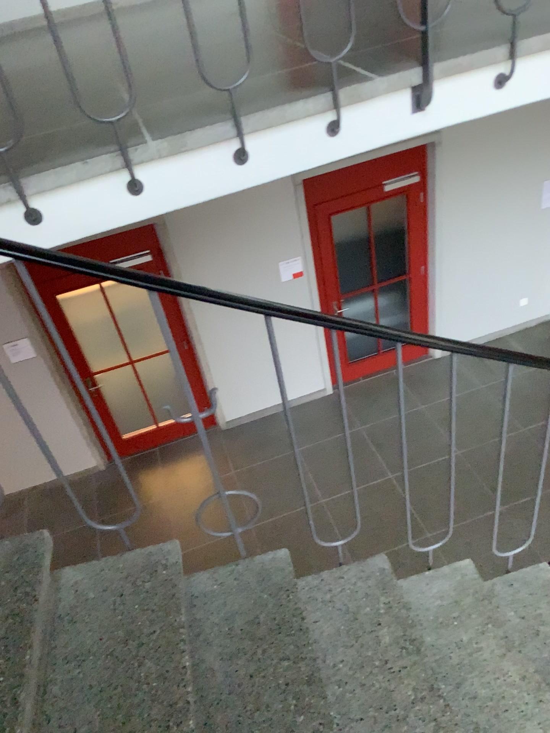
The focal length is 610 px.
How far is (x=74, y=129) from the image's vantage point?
185 cm

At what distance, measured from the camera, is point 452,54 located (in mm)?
1984

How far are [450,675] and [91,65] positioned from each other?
8.65ft

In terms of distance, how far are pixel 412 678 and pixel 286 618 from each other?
1.19ft

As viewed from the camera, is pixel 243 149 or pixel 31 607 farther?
pixel 243 149

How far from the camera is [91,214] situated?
171 centimetres

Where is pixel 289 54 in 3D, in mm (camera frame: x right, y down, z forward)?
(56, -1085, 2156)

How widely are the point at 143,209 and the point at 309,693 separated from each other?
135cm

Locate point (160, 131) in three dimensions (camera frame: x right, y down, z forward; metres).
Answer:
(-0.32, -0.65, 1.72)

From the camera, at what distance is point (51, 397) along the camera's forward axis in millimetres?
1312

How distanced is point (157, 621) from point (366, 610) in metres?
0.61

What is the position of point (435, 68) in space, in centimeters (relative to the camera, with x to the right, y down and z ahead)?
(49, -88, 184)

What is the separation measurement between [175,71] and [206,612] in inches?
77.2

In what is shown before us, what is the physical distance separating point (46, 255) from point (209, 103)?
0.98 m

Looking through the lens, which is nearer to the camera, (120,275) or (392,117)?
(120,275)

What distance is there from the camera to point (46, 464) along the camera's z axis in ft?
4.58

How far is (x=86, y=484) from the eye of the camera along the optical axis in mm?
1489

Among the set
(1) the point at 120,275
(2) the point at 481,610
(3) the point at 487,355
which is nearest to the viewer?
(1) the point at 120,275

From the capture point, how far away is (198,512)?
5.31 ft

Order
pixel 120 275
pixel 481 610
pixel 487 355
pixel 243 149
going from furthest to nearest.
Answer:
1. pixel 481 610
2. pixel 243 149
3. pixel 487 355
4. pixel 120 275

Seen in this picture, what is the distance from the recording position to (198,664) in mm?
1505

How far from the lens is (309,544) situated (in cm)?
180

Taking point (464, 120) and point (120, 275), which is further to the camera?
point (464, 120)
